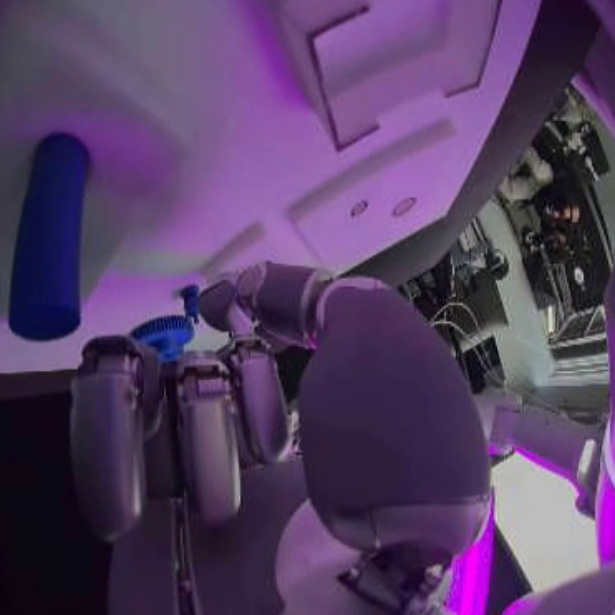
How far apart are the small blue gear seen at x=161, y=335 and the point at x=242, y=246 in real space, point to point? Answer in cm.
=> 9.7 cm.
What's the depth of the small blue gear seen at x=161, y=335 in this frame? Answer in cm.
=> 15.8 cm.
Check whether the point at x=464, y=279 lies at a greater depth than the point at x=242, y=246.
=> Yep.
How far away does the point at x=302, y=146 sit from the point where this was shot? Answer in cm.
=> 9.3 cm.
How distant is the point at x=383, y=131 from the point at x=363, y=148? Answer in cm.
=> 1.3 cm.
Does the camera see the point at x=383, y=131 at a greater distance than the point at x=256, y=140?
=> Yep.
